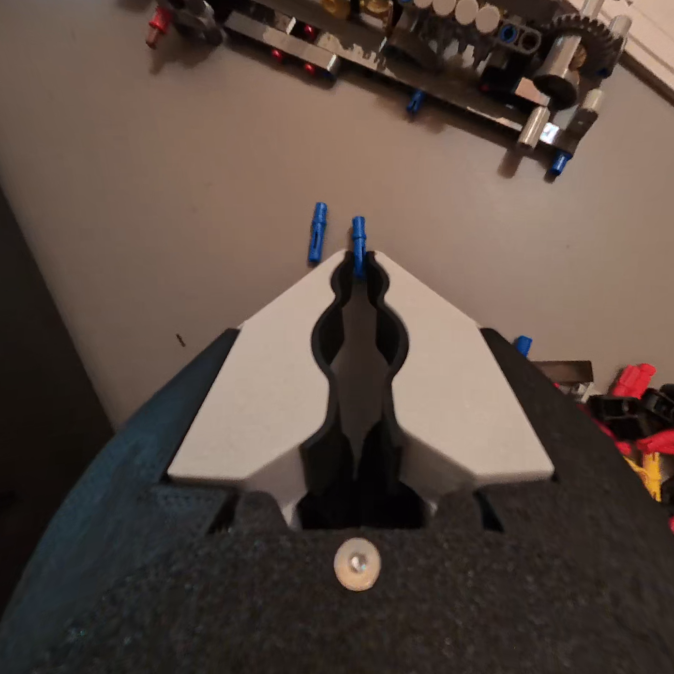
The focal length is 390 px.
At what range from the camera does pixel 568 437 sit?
0.069 metres

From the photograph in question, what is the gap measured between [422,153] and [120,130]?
0.432 feet

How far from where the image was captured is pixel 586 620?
0.153 ft

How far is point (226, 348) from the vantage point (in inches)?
3.67

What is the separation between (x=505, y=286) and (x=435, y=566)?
0.120 meters

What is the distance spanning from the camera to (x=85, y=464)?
0.143 m

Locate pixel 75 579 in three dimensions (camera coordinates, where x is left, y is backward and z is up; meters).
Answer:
(0.034, -0.058, -0.031)

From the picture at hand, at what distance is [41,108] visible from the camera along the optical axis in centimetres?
17.3

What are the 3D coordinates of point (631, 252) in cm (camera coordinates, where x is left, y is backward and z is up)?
(-11.7, -14.2, 3.4)

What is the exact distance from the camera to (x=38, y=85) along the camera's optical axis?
0.174 meters

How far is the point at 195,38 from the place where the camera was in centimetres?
16.8

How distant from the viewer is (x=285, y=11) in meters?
0.155

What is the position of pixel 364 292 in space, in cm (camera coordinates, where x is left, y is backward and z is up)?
(-1.2, -15.3, 1.9)

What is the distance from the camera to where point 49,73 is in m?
0.174

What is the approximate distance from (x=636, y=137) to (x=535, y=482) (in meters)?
0.162
